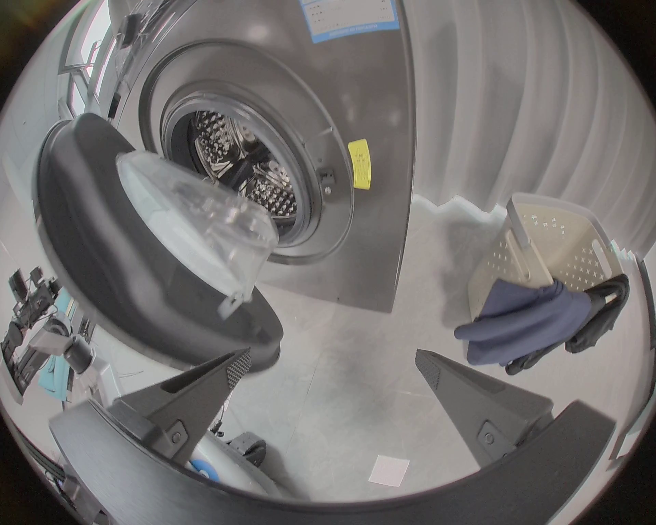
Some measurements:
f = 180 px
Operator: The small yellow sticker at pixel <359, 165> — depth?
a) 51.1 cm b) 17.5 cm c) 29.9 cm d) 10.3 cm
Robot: b
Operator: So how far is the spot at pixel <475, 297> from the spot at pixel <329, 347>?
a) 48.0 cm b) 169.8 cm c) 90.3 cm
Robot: a
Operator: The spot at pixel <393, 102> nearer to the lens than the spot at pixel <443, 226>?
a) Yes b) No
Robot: a
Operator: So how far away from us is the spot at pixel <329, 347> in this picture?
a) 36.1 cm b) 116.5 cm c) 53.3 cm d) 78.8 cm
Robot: c
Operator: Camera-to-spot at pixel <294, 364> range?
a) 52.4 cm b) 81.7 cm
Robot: a
